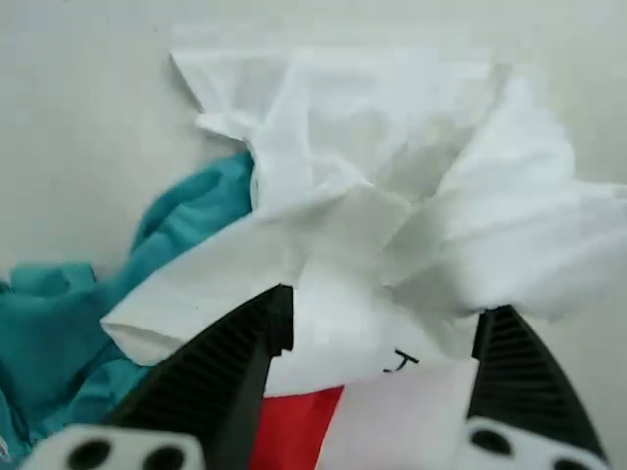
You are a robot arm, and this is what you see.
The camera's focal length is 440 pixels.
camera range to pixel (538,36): 11 in
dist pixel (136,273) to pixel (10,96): 8 in
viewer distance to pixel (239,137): 12 in
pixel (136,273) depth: 11 in
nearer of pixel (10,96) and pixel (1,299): pixel (1,299)
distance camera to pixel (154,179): 13 in
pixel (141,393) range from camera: 3 in
